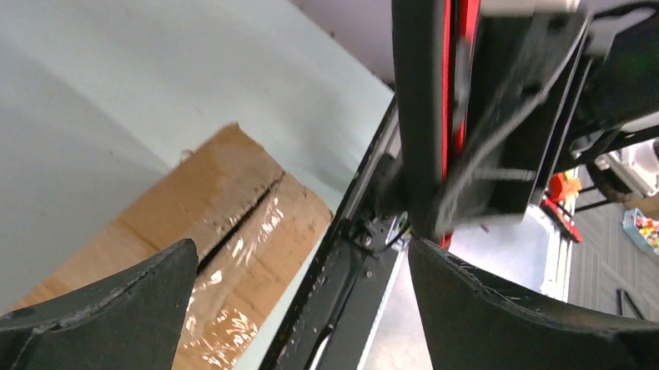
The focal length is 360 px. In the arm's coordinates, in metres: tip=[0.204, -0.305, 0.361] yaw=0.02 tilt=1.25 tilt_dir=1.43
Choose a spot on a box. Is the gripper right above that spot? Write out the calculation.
Box: pixel (228, 202)
Spot straight below the gripper: (220, 279)
Gap right in the image ≈ 0.001 m
Gap up in the image ≈ 0.062 m
Image right, in the arm's axes = (cos(yaw), sin(yaw)) = (cos(0.02), sin(0.02)) = (1.000, 0.020)
Image up, in the arm's axes = (-sin(yaw), cos(yaw)) = (-0.020, 1.000)
Move = gap right × image right + gap up × image up = 0.001 × (1.000, 0.020) + 0.062 × (-0.020, 1.000) = (0.000, 0.062) m
Goal = tip + move = (0.204, -0.305) + (0.000, 0.062) = (0.204, -0.243) m
Length of the move = √(0.000² + 0.062²) = 0.062 m
Lined up (within 0.02 m)? 0.062 ≥ 0.02, so no
